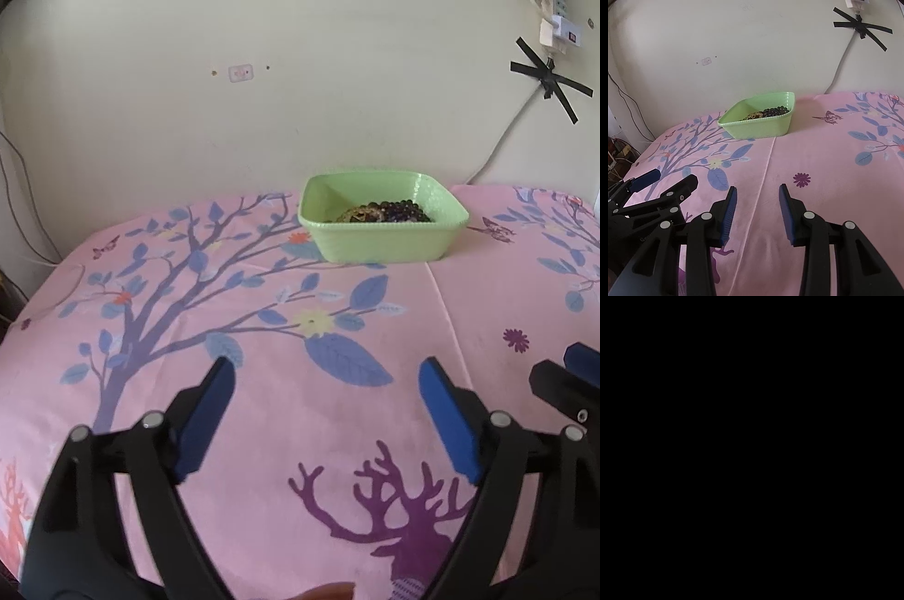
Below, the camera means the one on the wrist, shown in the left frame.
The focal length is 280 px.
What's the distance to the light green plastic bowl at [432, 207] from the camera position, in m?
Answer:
About 0.320 m
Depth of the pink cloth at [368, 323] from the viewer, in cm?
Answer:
About 22.5 cm
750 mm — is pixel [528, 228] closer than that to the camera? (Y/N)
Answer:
Y
